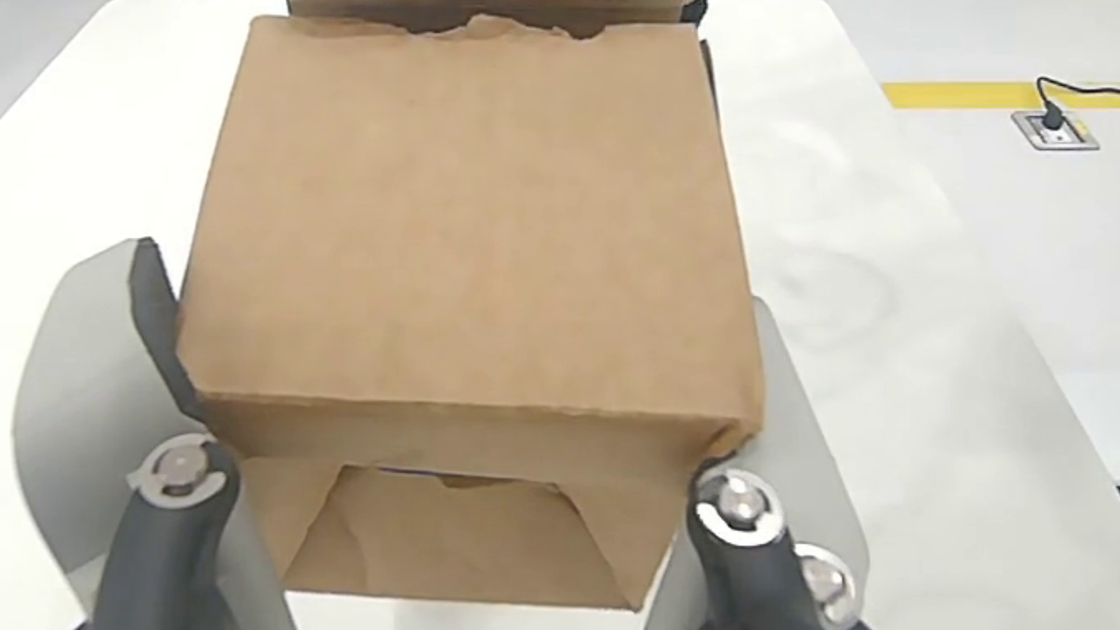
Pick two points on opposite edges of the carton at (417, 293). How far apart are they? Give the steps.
Physical size ≈ 7.9 cm
Endpoints: (183, 280), (754, 312)
Size in the image = √((754 − 183)² + (312 − 280)²) = 572 px
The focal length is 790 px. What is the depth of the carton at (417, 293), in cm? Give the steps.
Depth = focal length × physical size / size in the image = 790 × 7.9 / 572 = 10.9 cm
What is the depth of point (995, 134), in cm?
147.2
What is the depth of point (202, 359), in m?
0.105
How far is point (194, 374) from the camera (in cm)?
10.3
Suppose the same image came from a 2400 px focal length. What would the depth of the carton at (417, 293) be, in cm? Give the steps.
Depth = focal length × physical size / size in the image = 2400 × 7.9 / 572 = 33.1 cm
